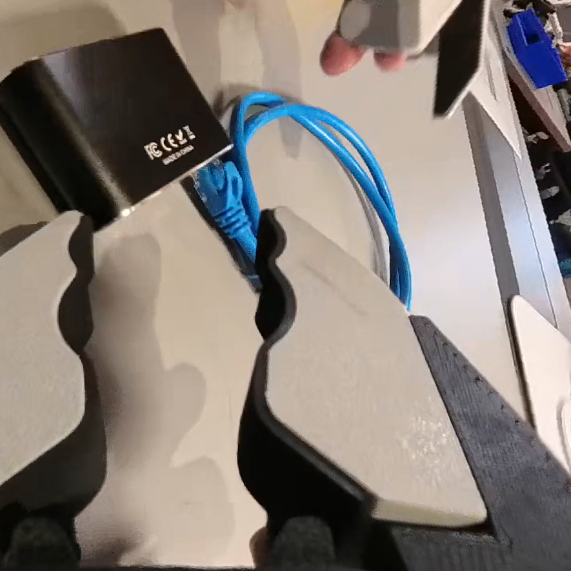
What's the straight distance from the surface at x=565, y=210 over to the surface at x=130, y=79? No need to be exact.
=> 445 cm
5 cm: is the surface at x=404, y=395 farther than that from the camera? (Y/N)
=> Y
Which sits further from the lens, the surface at x=565, y=210 or the surface at x=535, y=53?
=> the surface at x=565, y=210
For this photo, is the surface at x=20, y=368 or the surface at x=130, y=79 closer to the camera?
=> the surface at x=20, y=368
What's the depth to the surface at x=208, y=323? No need to be exact.
=> 19 cm
How much is the distance from the surface at x=535, y=53 to the surface at x=404, y=395? No need to be exact.
=> 264 cm
How far does the surface at x=450, y=508 lie from the point of view of this shot? No need to be exact.
=> 7 cm
Distance of the surface at x=208, y=323 relative to the surface at x=450, y=508? No need to be exact.
=> 13 cm
